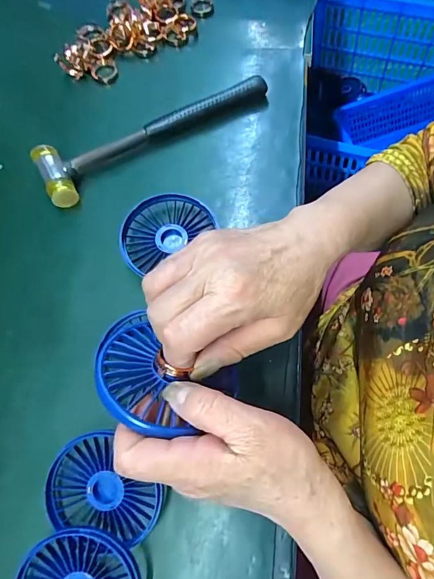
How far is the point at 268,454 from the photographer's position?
19.3 centimetres

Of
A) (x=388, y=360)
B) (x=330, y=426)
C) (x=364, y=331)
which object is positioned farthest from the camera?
(x=330, y=426)

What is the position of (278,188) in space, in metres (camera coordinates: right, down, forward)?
(0.068, -0.099, 0.378)

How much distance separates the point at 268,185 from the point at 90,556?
1.134 feet

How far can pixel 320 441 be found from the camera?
0.34 meters

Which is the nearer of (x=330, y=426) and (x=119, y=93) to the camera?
(x=330, y=426)

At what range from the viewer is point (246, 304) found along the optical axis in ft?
0.68

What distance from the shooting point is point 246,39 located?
0.45 metres

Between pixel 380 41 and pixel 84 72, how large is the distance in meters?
0.91

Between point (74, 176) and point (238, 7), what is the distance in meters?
0.28

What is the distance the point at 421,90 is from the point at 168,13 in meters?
0.82

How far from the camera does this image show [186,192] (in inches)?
15.06

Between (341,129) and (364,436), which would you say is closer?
(364,436)

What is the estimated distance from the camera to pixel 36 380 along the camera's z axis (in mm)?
359

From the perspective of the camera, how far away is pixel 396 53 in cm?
100.5

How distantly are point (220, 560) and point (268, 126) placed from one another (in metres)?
0.40

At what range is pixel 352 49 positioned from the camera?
3.362 ft

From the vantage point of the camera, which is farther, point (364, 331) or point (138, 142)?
point (138, 142)

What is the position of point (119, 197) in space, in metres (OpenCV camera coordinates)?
(-0.084, -0.085, 0.390)

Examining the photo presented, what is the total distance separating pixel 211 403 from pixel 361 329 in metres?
0.15

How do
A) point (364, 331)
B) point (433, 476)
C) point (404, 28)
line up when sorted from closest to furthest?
point (433, 476)
point (364, 331)
point (404, 28)

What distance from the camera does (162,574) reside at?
0.927ft

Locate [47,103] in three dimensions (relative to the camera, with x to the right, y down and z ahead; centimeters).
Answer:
(-17.0, -19.5, 45.7)
